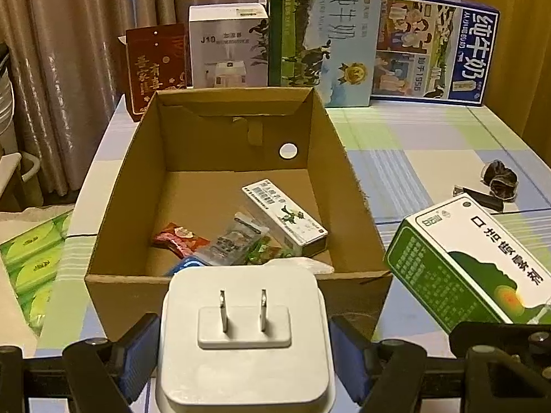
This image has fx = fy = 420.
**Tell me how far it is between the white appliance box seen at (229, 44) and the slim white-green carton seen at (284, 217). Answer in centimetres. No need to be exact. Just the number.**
36

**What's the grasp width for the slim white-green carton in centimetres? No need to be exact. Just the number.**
5

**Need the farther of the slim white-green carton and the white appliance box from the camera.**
white appliance box

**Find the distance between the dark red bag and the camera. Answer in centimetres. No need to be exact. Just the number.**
67

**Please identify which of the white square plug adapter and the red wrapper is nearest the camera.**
white square plug adapter

